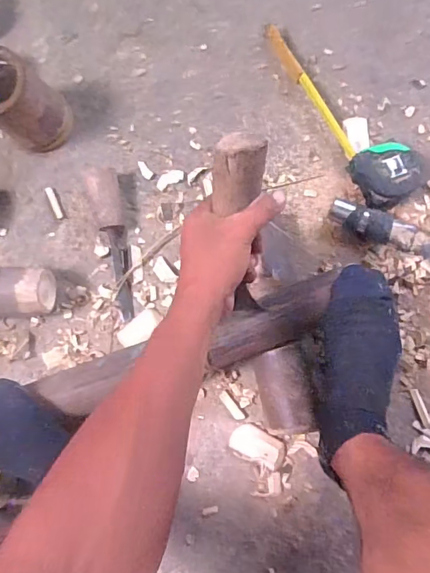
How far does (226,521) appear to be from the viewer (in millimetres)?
574

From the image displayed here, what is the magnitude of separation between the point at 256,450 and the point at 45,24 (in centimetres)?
66.7

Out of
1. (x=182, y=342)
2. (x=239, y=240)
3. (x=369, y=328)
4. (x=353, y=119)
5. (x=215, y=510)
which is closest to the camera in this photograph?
(x=182, y=342)

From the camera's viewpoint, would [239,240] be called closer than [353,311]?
Yes

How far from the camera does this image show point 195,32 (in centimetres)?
68.4

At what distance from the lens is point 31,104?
592mm

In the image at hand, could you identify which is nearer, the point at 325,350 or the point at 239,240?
the point at 239,240

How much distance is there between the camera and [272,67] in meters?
0.668

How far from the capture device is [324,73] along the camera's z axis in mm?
661

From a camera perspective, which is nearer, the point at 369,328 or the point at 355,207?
the point at 369,328

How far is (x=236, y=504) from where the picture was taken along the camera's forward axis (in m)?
0.577

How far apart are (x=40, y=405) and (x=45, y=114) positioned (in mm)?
368

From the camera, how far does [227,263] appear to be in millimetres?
408

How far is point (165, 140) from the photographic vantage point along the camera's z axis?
26.40 inches

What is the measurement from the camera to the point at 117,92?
680mm

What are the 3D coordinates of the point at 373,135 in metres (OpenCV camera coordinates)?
(0.218, -0.207, 0.639)

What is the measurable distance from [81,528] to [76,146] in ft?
1.762

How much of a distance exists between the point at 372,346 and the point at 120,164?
0.419 meters

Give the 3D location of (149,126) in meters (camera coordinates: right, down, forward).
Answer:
(-0.091, -0.225, 0.675)

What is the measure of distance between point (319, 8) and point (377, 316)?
455mm

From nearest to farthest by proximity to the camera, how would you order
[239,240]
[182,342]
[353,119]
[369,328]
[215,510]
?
[182,342] → [239,240] → [369,328] → [215,510] → [353,119]

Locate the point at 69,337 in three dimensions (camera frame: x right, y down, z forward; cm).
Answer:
(-19.6, 7.0, 63.9)

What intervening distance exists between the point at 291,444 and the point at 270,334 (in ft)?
0.520
